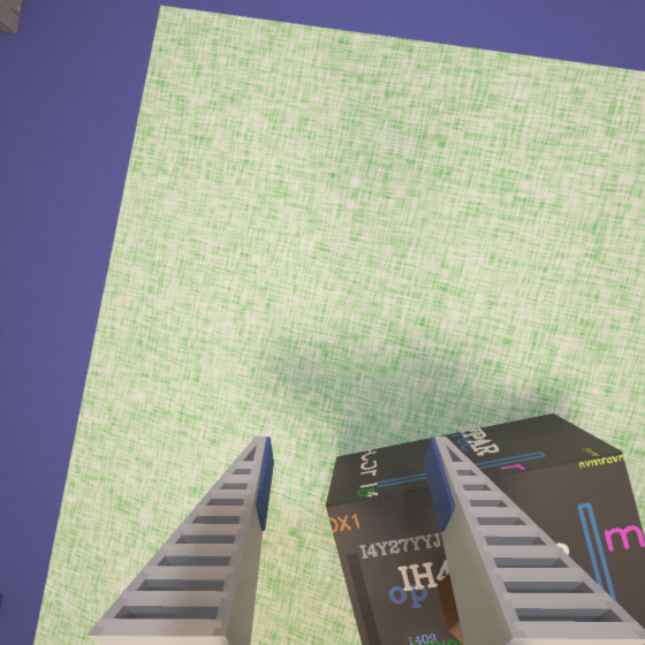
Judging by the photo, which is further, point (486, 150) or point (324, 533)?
point (324, 533)

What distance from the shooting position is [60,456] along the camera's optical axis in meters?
1.106

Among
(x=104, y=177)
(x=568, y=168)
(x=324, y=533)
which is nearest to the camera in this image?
(x=568, y=168)

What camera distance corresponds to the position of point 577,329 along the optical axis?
195mm

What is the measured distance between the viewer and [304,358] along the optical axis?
0.218 metres

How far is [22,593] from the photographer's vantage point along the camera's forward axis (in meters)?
1.144

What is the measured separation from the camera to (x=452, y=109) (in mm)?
201

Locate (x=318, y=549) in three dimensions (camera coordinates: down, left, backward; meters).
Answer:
(0.148, 0.003, -0.221)

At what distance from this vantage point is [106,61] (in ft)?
3.406

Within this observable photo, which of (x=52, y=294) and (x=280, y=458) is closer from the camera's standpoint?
(x=280, y=458)

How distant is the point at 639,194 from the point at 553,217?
45 mm

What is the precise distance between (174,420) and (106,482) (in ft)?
0.230

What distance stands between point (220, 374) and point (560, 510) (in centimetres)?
19.5

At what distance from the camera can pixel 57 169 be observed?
107.4 centimetres

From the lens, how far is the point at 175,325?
23.0 cm

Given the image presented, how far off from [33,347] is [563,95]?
4.690ft

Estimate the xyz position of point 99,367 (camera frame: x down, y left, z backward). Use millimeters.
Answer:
(32, 157, -239)

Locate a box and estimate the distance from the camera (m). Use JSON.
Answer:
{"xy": [529, 471], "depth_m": 0.149}
